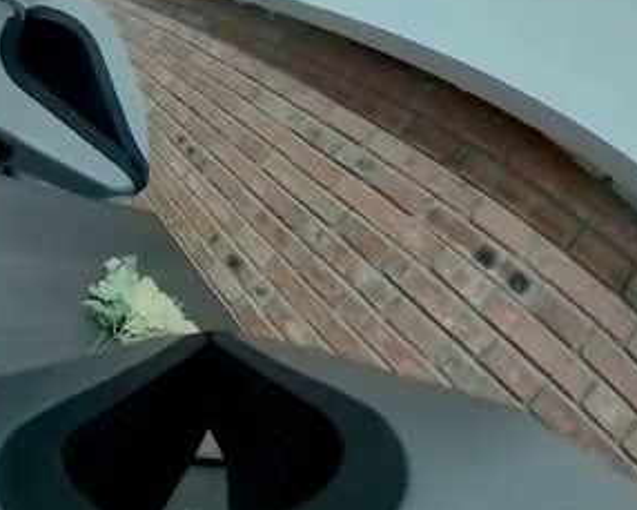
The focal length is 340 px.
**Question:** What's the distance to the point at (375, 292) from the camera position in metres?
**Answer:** 0.679 m.

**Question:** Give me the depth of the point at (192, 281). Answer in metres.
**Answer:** 0.767 m.

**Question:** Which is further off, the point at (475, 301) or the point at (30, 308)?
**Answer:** The point at (475, 301).

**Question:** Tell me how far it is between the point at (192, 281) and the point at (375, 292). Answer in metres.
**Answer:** 0.407 m.

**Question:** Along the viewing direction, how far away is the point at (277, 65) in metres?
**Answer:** 0.778 m.

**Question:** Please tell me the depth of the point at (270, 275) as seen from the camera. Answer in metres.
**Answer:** 0.758 m.

